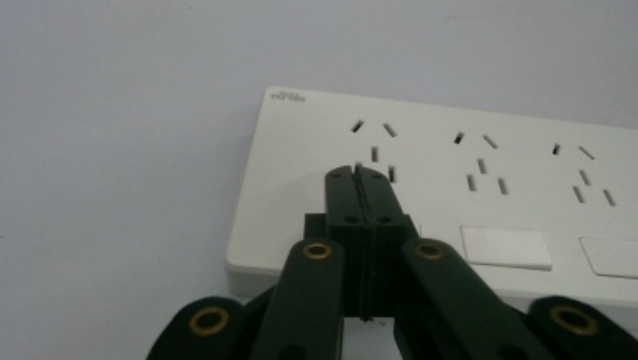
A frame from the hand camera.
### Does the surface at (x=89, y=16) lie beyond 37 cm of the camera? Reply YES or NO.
NO

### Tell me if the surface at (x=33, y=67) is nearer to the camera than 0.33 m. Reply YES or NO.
YES

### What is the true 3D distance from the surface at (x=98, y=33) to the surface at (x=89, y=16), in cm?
around 2 cm

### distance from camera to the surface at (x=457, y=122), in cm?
around 15 cm

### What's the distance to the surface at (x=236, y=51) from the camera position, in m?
around 0.20 m

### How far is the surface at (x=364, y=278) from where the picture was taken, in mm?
around 80 mm

